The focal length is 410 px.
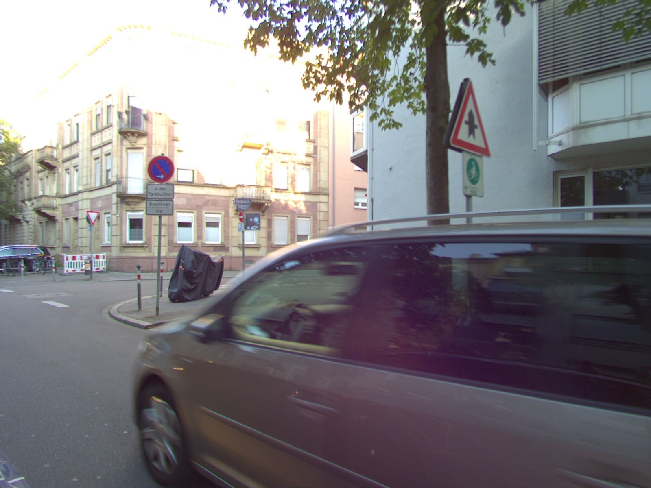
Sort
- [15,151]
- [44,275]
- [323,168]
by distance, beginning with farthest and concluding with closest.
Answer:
[15,151], [323,168], [44,275]

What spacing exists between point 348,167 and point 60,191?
70.1 feet

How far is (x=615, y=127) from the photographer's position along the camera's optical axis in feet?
24.7

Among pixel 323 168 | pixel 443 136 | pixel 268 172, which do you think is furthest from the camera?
pixel 323 168

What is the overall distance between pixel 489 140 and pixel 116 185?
23274 millimetres

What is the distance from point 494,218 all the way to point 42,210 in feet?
112

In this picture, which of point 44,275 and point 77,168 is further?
point 77,168

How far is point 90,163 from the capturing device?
25893 mm

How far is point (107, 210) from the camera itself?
2401 centimetres

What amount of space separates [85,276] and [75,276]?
2.13 ft

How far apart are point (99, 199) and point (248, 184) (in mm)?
9418

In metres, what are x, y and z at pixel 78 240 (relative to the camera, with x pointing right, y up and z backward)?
(-16.71, 0.25, -26.60)

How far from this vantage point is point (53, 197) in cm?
2898

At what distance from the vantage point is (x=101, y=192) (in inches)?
968

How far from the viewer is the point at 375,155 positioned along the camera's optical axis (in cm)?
1206

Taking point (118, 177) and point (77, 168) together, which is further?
point (77, 168)

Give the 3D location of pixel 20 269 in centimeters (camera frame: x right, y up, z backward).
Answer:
(-1673, -137, -2141)

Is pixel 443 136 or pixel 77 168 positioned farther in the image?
pixel 77 168

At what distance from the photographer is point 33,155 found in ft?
110

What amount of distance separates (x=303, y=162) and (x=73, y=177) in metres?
16.4

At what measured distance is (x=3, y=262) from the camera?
73.9 feet

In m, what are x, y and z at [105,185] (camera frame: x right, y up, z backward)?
(-13.35, 3.45, -23.97)

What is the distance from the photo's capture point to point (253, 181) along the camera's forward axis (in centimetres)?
2582
